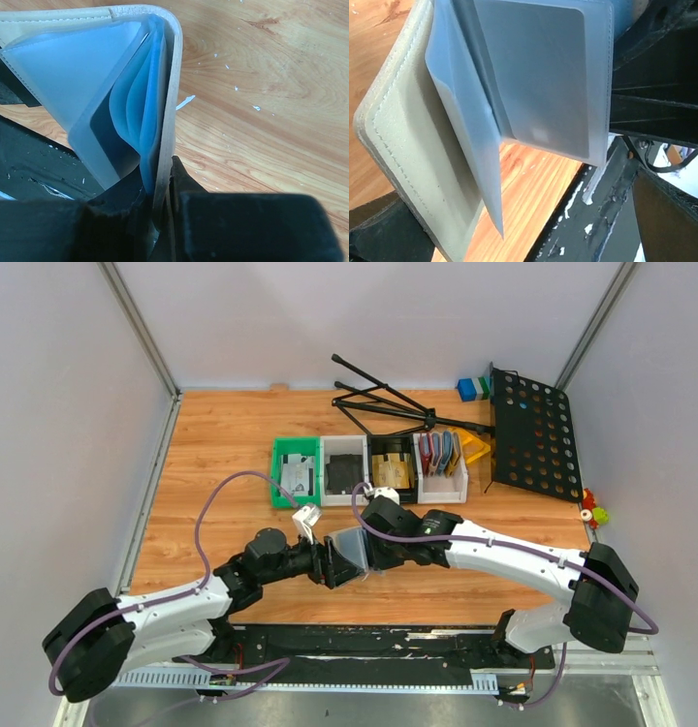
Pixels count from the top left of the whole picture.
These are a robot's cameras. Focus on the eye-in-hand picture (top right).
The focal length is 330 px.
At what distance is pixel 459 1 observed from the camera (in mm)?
112

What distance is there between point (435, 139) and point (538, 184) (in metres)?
0.192

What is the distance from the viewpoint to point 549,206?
0.293m

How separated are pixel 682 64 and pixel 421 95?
0.095 metres

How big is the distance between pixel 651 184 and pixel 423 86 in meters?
0.088

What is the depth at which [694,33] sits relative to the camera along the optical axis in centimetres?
11.1

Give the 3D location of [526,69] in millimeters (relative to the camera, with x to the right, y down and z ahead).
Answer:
(1, -22, 119)

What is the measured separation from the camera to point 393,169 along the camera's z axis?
0.089 metres

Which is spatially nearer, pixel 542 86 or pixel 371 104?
pixel 371 104

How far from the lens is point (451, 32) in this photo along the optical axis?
112 millimetres

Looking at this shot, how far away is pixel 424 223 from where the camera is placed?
0.105 metres

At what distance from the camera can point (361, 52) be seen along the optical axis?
0.213 metres

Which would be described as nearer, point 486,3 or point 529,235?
point 486,3

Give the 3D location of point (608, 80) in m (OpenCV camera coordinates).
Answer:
(0.029, -0.017, 0.111)

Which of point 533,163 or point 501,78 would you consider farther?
point 533,163

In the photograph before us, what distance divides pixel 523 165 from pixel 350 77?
0.143 metres

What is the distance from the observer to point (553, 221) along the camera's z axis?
0.295m
